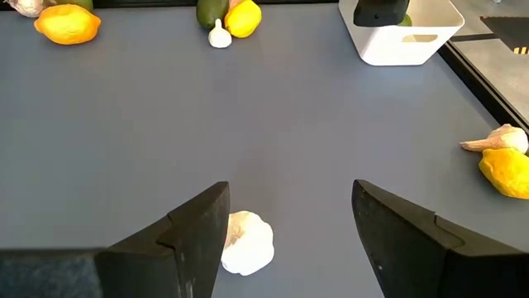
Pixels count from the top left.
Along the camera's left-right direction, which way would the yellow lemon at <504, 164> have to move to get farther from the garlic bulb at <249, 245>: left or right?

right

Suppose the image is mirrored top-to-bottom; is the yellow lemon then positioned lower in it than the garlic bulb?

yes

In a horizontally flipped copy of this image, which side of the yellow lemon would the garlic bulb be on, left or right?

right

Does moving the white basket at <390, 45> to the image centre require decreasing its x-coordinate?

yes

The white basket at <390, 45> sits toward which compass direction, west or east, if this photo was taken with the camera level and looking south?

west

